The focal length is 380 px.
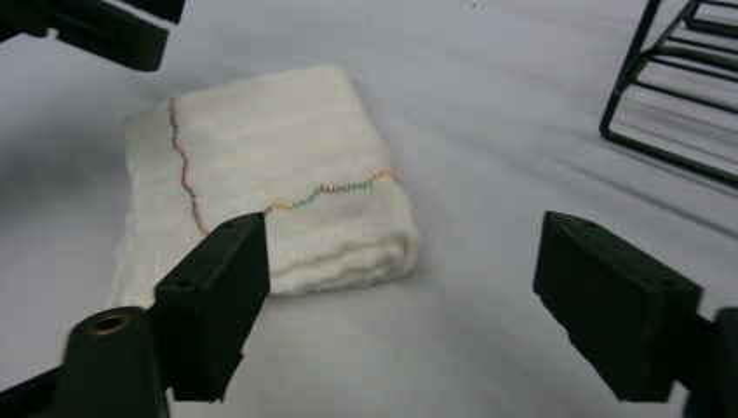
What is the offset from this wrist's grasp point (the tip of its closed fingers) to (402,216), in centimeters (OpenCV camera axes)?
(0.6, -0.3, 4.5)

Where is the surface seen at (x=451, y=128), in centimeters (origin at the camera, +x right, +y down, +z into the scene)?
(4.5, -4.4, 20.6)

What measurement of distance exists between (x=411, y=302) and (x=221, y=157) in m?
0.123

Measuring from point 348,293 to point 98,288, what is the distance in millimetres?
127

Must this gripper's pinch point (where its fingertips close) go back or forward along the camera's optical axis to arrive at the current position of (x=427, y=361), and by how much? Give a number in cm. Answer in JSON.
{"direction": "forward", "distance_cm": 2.7}

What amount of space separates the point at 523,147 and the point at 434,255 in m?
0.076

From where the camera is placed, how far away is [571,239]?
0.083 meters

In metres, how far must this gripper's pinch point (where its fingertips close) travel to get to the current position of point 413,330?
0.054

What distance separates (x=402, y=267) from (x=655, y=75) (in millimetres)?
177

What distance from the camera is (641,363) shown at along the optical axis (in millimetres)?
67

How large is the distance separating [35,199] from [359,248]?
0.705 ft

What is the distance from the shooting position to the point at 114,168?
0.236 meters

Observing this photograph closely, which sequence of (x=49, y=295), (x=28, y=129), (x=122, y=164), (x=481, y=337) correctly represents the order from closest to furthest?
(x=481, y=337) < (x=49, y=295) < (x=122, y=164) < (x=28, y=129)

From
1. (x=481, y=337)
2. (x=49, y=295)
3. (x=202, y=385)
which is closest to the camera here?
(x=202, y=385)

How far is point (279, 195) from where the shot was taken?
0.176m

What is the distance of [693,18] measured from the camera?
0.220 metres

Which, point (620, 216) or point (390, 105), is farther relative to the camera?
point (390, 105)

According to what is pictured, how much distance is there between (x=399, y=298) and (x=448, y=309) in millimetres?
20

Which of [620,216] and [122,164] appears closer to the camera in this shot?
[620,216]

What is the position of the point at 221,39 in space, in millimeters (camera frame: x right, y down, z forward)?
(-120, -139, 309)

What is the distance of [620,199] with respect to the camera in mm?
164

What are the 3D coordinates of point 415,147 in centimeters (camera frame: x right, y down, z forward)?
(2.5, -3.3, 20.2)

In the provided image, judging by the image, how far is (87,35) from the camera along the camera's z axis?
173 mm

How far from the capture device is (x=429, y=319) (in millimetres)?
148

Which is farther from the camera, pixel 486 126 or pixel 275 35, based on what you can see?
pixel 275 35

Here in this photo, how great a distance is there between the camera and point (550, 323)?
0.457 ft

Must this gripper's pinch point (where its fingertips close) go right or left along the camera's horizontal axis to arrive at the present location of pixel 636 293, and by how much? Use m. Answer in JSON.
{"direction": "right", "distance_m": 0.039}
